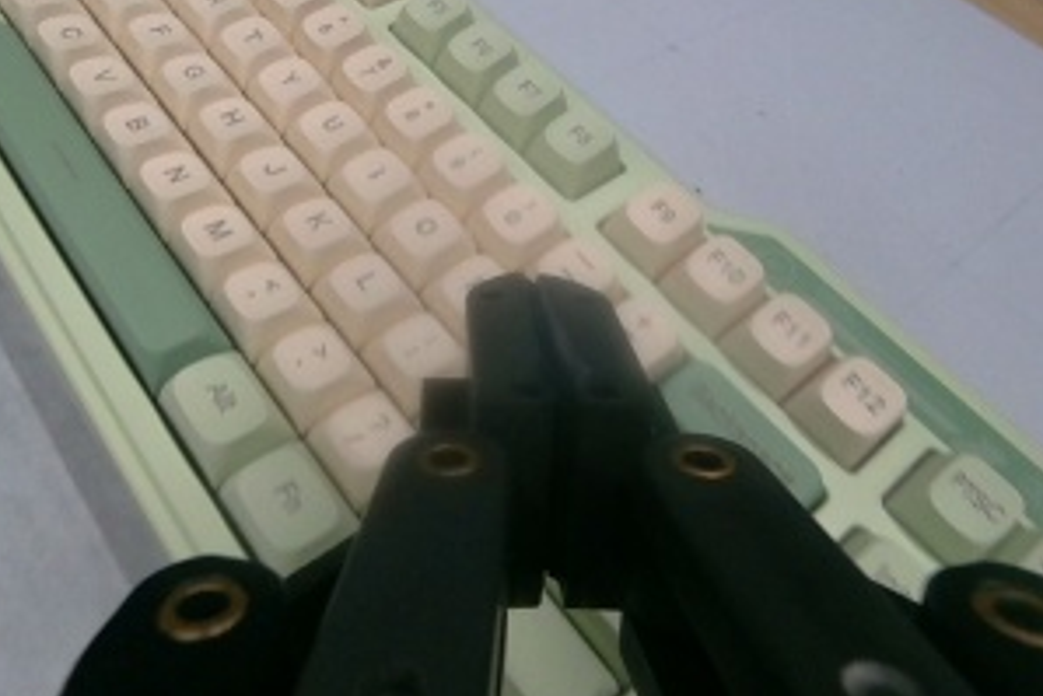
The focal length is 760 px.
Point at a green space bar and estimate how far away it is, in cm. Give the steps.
Pixel: (152, 309)
Edge pixels: (40, 216), (110, 170)
Size in pixels = √((110 − 40)² + (216 − 170)²) = 84 px
Actual size ≈ 1.8 cm
Distance from the camera = focal length × actual size ÷ size in pixels = 760 × 1.8 ÷ 84 = 16.3 cm
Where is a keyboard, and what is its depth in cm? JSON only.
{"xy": [264, 148], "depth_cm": 17.6}
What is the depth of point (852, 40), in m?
0.298
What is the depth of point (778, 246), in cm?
18.1
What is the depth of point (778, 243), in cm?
18.3
